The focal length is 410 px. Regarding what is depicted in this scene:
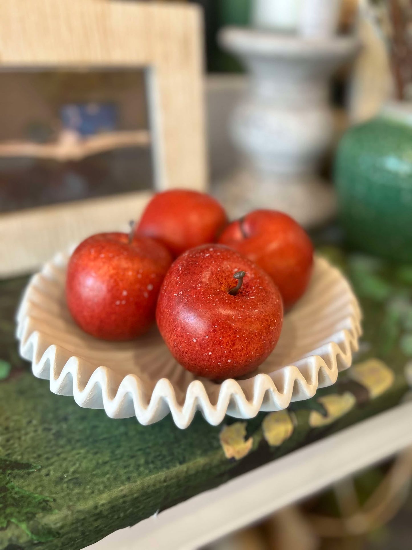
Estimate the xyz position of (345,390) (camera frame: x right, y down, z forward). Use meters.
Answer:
(0.13, 0.11, 0.38)

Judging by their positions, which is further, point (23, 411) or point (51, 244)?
point (51, 244)

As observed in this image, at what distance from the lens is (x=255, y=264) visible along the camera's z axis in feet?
1.06

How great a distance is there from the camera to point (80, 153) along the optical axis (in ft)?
1.80

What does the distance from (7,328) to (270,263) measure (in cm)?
29

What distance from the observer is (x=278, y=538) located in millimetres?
684

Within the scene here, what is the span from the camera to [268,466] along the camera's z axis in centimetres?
37

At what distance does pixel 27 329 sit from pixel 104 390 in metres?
0.10

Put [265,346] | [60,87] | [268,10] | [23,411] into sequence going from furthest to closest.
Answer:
[268,10] → [60,87] → [23,411] → [265,346]

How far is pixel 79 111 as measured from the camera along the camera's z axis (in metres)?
0.54

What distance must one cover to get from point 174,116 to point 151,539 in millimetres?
502

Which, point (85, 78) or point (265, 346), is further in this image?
point (85, 78)

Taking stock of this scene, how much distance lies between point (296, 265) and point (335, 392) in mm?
123

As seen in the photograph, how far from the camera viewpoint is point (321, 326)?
37 cm

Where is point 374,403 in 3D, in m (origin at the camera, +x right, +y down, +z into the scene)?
(0.16, 0.12, 0.39)

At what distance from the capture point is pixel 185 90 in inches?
22.8

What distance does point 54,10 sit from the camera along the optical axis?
47 centimetres

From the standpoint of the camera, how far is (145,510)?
300 mm

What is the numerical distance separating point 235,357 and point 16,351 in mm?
246

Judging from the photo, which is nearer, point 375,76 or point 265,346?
point 265,346

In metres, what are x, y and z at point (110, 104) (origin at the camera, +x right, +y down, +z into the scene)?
(-0.13, -0.23, 0.55)

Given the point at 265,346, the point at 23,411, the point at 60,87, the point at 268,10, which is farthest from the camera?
the point at 268,10

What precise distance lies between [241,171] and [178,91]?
0.22m
